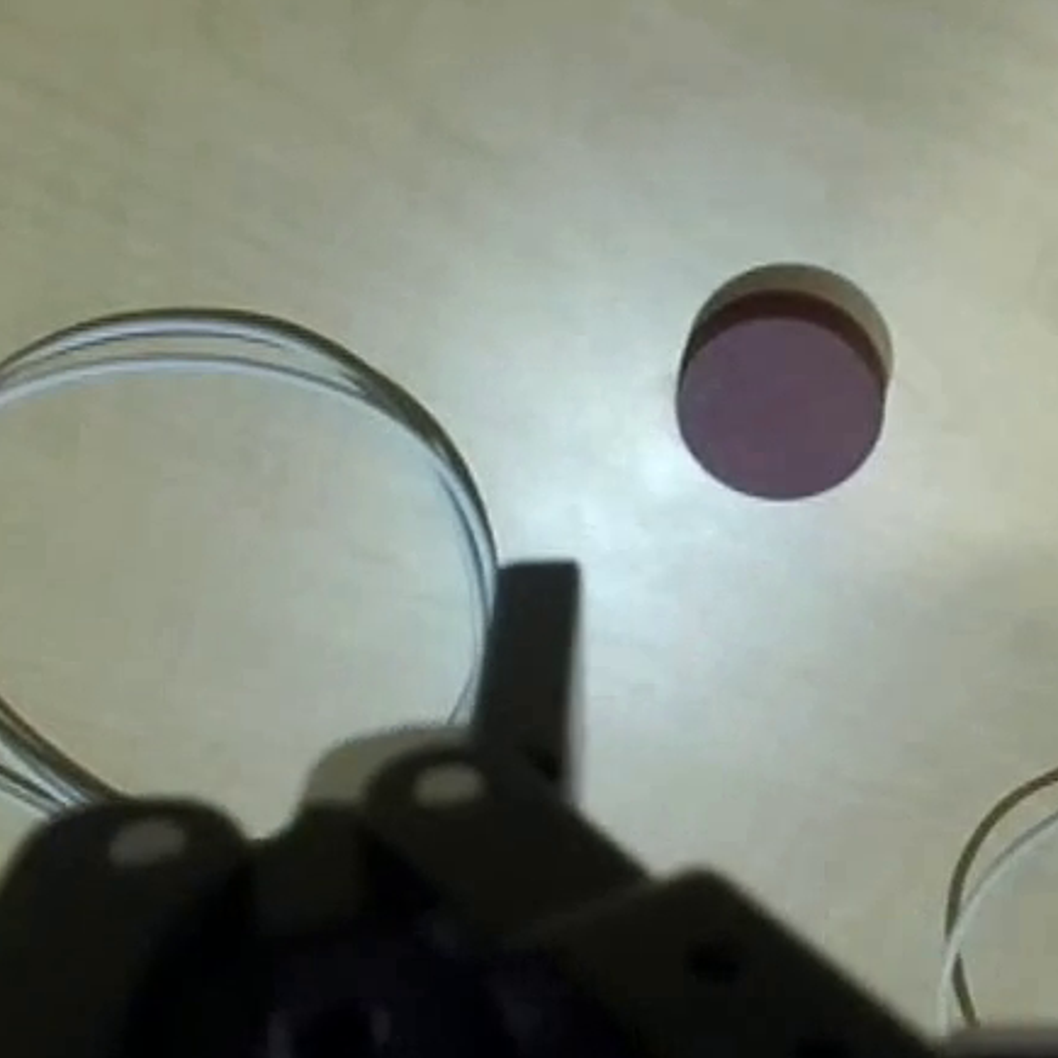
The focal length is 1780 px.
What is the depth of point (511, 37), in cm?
32.4
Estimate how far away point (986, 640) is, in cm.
37.4
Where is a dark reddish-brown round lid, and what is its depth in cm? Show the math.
Location: (781, 370)
Opposite edges: (769, 499), (795, 267)
Apparent span = √((795 − 769)² + (499 − 267)²) = 233 px
Physical span ≈ 4.5 cm
Depth = focal length × physical span / apparent span = 1780 × 4.5 / 233 = 34.4 cm
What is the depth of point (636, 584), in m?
0.375
